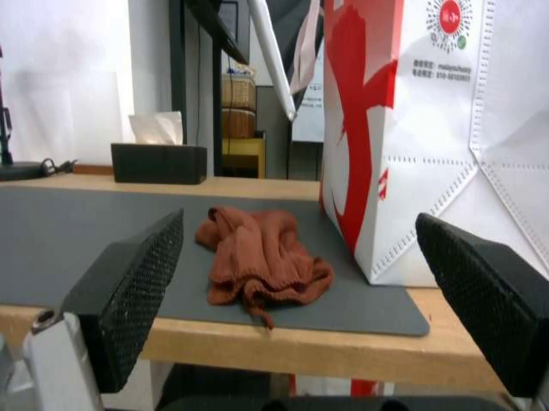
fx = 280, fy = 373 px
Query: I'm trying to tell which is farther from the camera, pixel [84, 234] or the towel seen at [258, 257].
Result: pixel [84, 234]
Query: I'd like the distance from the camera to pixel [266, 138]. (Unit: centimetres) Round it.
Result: 267
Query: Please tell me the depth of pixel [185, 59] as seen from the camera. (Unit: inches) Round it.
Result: 39
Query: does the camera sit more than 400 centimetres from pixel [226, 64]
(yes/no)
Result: No
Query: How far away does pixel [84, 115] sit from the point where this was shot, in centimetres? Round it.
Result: 90
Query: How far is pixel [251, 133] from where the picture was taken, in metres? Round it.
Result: 2.43
